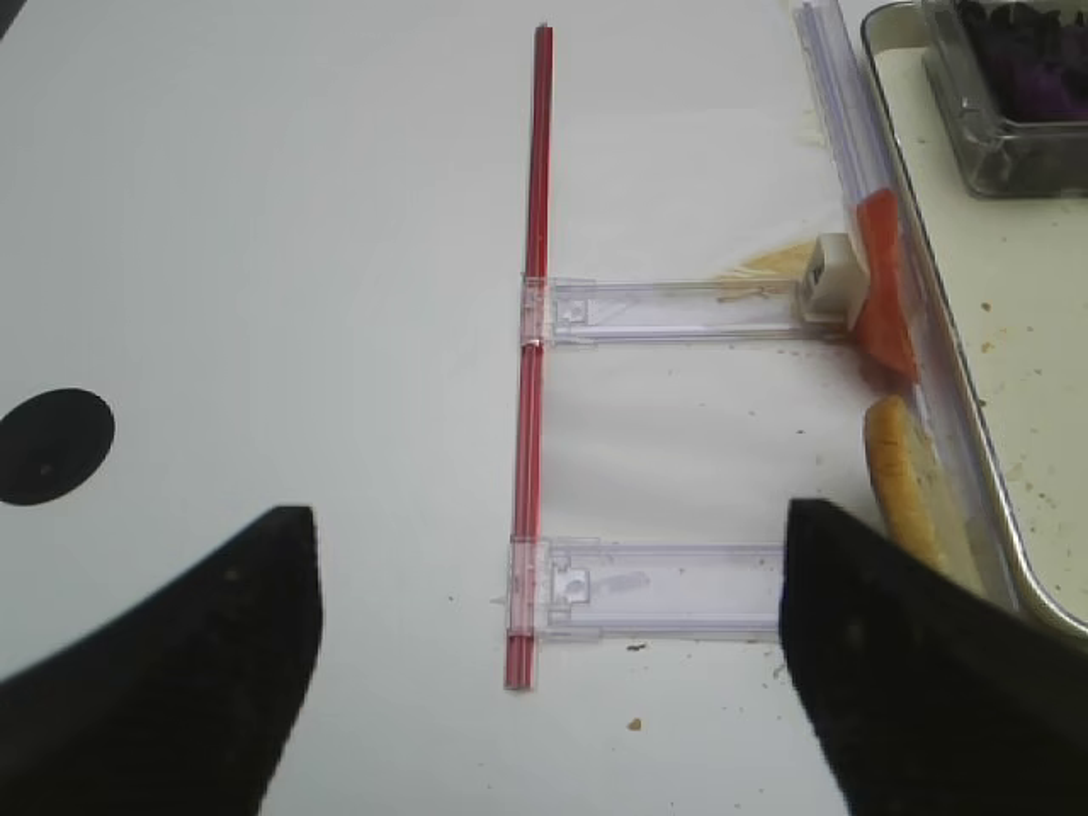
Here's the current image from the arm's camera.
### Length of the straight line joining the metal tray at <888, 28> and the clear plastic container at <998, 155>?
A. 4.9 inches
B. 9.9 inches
A

